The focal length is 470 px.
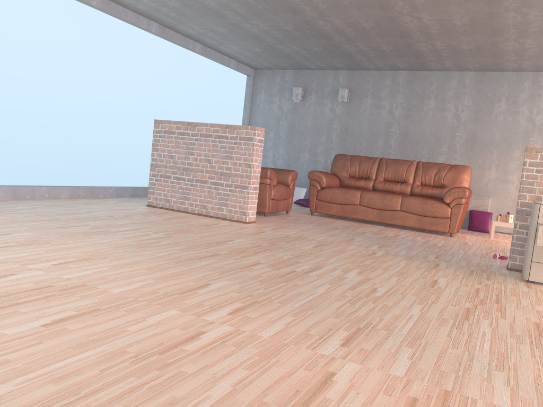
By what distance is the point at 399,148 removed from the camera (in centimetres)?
796

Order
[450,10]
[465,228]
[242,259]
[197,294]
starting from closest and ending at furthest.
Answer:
1. [197,294]
2. [242,259]
3. [450,10]
4. [465,228]

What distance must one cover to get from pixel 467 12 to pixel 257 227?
3.14m

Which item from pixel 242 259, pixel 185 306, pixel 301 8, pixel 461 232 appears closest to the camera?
pixel 185 306

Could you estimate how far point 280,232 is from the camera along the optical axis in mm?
4717

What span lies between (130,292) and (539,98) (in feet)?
22.9

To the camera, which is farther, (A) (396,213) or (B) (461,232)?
(B) (461,232)

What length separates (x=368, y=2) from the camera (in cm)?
496

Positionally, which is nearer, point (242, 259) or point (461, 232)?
point (242, 259)

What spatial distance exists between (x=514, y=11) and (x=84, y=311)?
4925mm

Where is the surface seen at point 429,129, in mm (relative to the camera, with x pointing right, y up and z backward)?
(2592, 1224, -7727)

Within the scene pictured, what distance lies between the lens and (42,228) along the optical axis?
11.7 feet

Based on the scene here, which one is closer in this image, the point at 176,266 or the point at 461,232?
the point at 176,266

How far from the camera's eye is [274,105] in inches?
354

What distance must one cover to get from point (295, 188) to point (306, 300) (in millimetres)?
6235

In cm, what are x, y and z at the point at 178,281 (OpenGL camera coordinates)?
(-49, -41, -249)

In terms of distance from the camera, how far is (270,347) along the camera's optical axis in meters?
1.73

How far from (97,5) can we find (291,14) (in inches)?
92.7

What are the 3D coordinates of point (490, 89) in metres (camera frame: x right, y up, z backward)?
(3.41, 1.77, -7.30)

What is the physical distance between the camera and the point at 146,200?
639cm

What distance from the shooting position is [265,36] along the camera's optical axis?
6.69 m

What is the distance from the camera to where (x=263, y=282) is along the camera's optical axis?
8.74 feet

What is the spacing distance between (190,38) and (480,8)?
4241 millimetres
